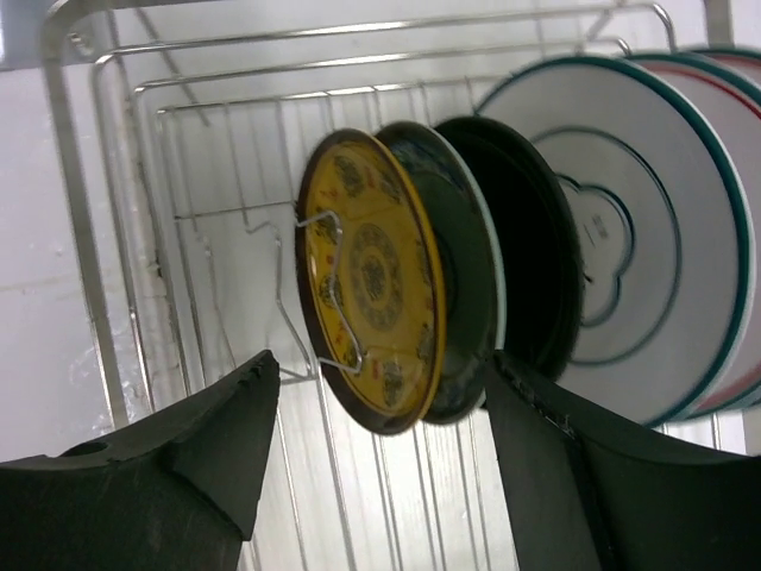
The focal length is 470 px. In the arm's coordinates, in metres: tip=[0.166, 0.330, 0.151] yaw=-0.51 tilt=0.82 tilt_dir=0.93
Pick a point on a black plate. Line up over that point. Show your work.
Black plate: pixel (524, 195)
Going straight down, the gripper lands at: (355, 325)
Gap right in the picture ≈ 0.069 m
Gap up in the picture ≈ 0.061 m
Picture right, in the arm's axes = (cos(yaw), sin(yaw)) = (cos(-0.51), sin(-0.51)) = (0.873, -0.488)
Picture up, in the arm's axes = (-sin(yaw), cos(yaw)) = (0.488, 0.873)
Move = gap right × picture right + gap up × picture up = 0.069 × (0.873, -0.488) + 0.061 × (0.488, 0.873) = (0.090, 0.020) m
Target = tip + move = (0.166, 0.330) + (0.090, 0.020) = (0.256, 0.350) m
Distance to move = √(0.090² + 0.020²) = 0.092 m
Lined up before the move (within 0.02 m)? 0.092 ≥ 0.02, so no
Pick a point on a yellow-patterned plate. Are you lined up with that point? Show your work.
Yellow-patterned plate: pixel (389, 280)
Going straight down, the gripper lands at: (355, 325)
Gap right in the picture ≈ 0.014 m
Gap up in the picture ≈ 0.025 m
Picture right, in the arm's axes = (cos(yaw), sin(yaw)) = (cos(-0.51), sin(-0.51)) = (0.873, -0.488)
Picture up, in the arm's axes = (-sin(yaw), cos(yaw)) = (0.488, 0.873)
Move = gap right × picture right + gap up × picture up = 0.014 × (0.873, -0.488) + 0.025 × (0.488, 0.873) = (0.024, 0.015) m
Target = tip + move = (0.166, 0.330) + (0.024, 0.015) = (0.190, 0.345) m
Distance to move = √(0.024² + 0.015²) = 0.028 m
Lined up (within 0.02 m)? 0.028 ≥ 0.02, so no
